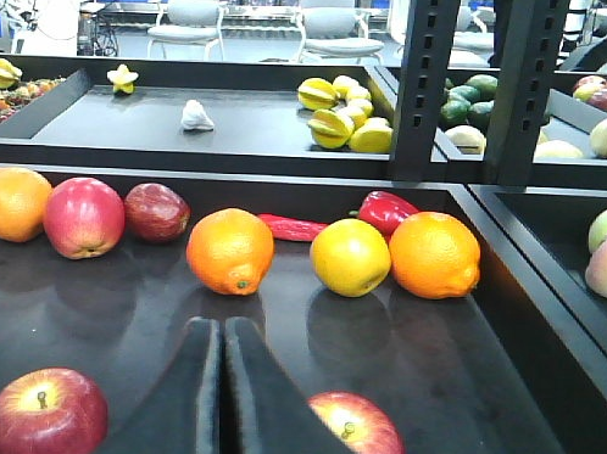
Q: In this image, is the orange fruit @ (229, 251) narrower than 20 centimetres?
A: yes
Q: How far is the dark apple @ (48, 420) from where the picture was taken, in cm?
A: 38.2
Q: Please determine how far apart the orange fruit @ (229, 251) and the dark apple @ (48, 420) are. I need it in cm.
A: 26.0
